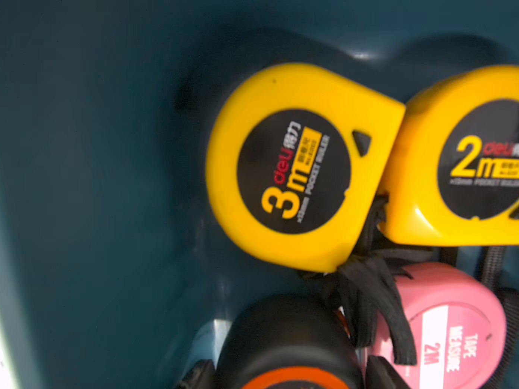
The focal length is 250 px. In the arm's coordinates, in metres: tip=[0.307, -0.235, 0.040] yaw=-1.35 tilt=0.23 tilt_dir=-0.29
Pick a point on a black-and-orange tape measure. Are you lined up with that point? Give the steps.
Black-and-orange tape measure: at (285, 333)
Where the gripper would land: (279, 366)
Gap right in the image ≈ 0.001 m
Gap up in the image ≈ 0.019 m
Image right, in the arm's axes = (cos(yaw), sin(yaw)) = (cos(-1.35), sin(-1.35)) = (0.219, -0.976)
Image up, in the arm's axes = (-sin(yaw), cos(yaw)) = (0.976, 0.219)
Move = gap right × image right + gap up × image up = 0.001 × (0.219, -0.976) + 0.019 × (0.976, 0.219) = (0.019, 0.003) m
Goal = tip + move = (0.307, -0.235) + (0.019, 0.003) = (0.326, -0.232) m
Distance to move = √(0.019² + 0.003²) = 0.019 m
Lined up (within 0.02 m)? 0.019 < 0.02, so yes
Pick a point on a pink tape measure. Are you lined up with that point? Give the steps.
Pink tape measure: at (457, 341)
Where the gripper would land: (279, 366)
Gap right in the image ≈ 0.071 m
Gap up in the image ≈ 0.003 m
Image right, in the arm's axes = (cos(yaw), sin(yaw)) = (cos(-1.35), sin(-1.35)) = (0.219, -0.976)
Image up, in the arm's axes = (-sin(yaw), cos(yaw)) = (0.976, 0.219)
Move = gap right × image right + gap up × image up = 0.071 × (0.219, -0.976) + 0.003 × (0.976, 0.219) = (0.018, -0.069) m
Goal = tip + move = (0.307, -0.235) + (0.018, -0.069) = (0.325, -0.304) m
Distance to move = √(0.018² + (-0.069)²) = 0.071 m
Lined up (within 0.02 m)? 0.071 ≥ 0.02, so no
